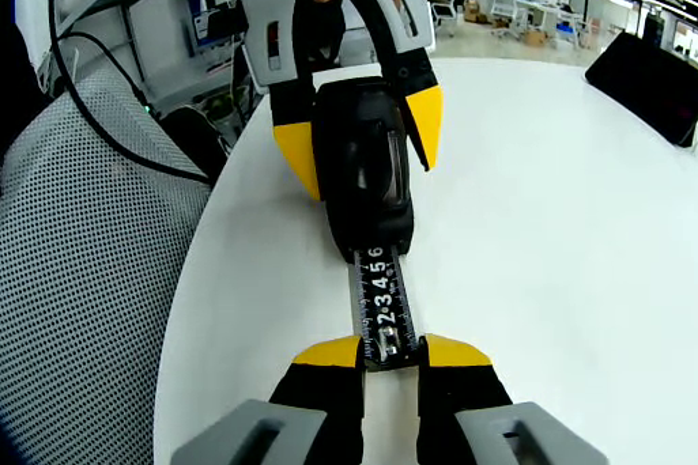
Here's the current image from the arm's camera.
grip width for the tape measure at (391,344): 2.2 cm.
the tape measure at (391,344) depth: 11.1 cm.
